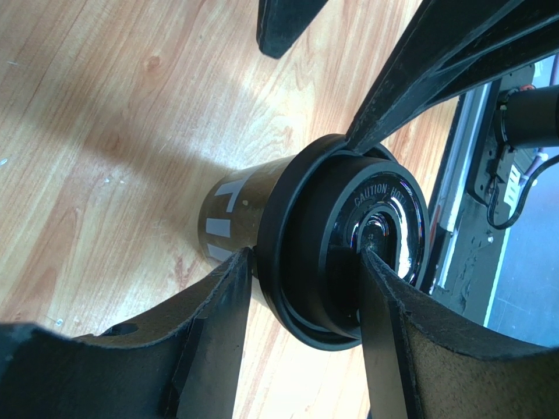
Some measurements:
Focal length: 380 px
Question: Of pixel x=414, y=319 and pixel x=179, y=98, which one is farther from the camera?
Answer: pixel x=179, y=98

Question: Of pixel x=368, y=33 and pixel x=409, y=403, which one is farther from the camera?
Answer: pixel x=368, y=33

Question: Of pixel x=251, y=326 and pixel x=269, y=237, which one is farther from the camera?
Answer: pixel x=251, y=326

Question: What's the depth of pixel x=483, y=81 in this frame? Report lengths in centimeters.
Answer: 12

